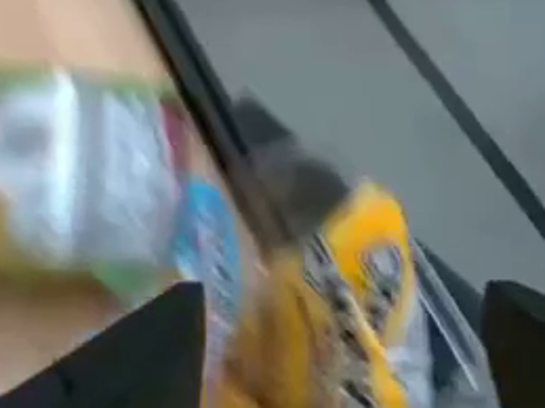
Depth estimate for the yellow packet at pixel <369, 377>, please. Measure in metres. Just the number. 0.23
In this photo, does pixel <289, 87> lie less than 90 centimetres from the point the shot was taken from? no
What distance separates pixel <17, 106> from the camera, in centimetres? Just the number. 34
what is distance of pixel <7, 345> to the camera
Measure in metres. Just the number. 0.31
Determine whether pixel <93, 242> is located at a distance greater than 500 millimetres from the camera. no
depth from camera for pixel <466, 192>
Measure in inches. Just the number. 66
